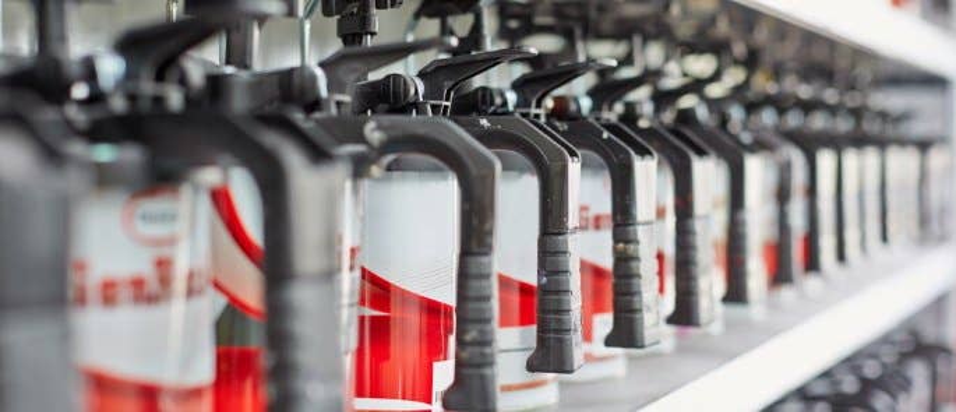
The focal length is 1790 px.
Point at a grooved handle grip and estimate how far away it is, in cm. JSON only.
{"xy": [558, 306], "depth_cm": 88.7}
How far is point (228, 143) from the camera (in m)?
0.671
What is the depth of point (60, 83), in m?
0.660
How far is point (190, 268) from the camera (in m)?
0.700
